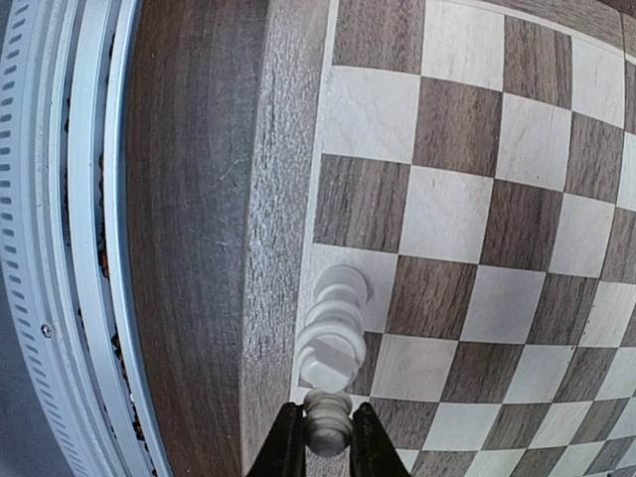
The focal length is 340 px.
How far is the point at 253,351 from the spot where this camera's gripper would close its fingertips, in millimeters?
47

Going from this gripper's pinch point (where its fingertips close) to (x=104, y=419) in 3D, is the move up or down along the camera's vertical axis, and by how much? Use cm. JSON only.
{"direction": "down", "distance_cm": 8.0}

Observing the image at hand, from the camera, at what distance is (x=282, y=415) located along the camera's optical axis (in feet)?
0.262

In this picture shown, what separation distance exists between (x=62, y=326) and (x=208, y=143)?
15.8cm

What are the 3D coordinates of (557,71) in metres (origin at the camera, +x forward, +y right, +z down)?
(0.092, 0.086, -0.060)

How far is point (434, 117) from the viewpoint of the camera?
0.336 ft

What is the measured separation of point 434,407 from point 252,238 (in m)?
0.101

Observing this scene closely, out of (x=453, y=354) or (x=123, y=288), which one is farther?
(x=123, y=288)

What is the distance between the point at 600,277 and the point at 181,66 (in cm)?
20.3

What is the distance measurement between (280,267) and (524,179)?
92 mm

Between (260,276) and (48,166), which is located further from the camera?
(48,166)

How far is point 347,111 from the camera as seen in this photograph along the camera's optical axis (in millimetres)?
106

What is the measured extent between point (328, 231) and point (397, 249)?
0.024 m

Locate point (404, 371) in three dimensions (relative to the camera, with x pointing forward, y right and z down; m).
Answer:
(0.122, 0.032, 0.053)

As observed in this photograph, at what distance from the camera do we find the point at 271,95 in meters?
0.107

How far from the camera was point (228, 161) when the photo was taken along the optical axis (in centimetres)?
13.8

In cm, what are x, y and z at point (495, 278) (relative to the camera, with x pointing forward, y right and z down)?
(11.0, 6.2, 1.6)

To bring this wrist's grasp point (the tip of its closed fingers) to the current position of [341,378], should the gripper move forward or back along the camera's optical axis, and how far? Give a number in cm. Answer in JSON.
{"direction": "back", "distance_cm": 2.8}

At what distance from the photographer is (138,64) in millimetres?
133

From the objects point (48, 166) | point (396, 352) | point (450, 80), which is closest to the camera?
point (450, 80)

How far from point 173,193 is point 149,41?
0.255 feet

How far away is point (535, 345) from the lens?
113 mm

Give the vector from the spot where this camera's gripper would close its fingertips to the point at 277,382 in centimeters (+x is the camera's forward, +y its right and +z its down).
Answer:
(3.8, -2.0, 0.6)

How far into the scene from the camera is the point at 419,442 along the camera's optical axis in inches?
5.08

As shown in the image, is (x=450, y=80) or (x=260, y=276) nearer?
(x=450, y=80)

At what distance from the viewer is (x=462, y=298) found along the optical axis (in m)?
0.113

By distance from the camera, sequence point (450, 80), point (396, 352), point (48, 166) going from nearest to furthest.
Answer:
1. point (450, 80)
2. point (396, 352)
3. point (48, 166)
